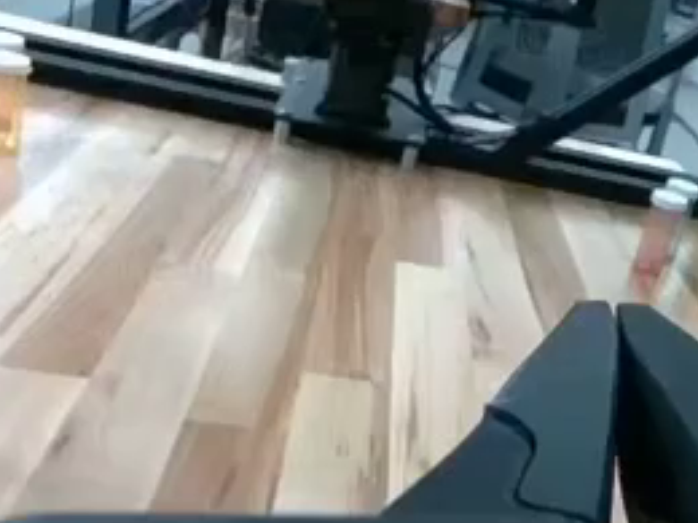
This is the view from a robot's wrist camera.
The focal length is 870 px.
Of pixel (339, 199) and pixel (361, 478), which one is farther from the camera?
Pixel (339, 199).
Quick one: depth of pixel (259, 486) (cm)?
Approx. 37.0 cm.
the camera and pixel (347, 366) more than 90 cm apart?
No.
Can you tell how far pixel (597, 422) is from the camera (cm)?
Approx. 7.0 cm.
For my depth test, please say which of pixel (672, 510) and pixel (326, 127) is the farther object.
Pixel (326, 127).
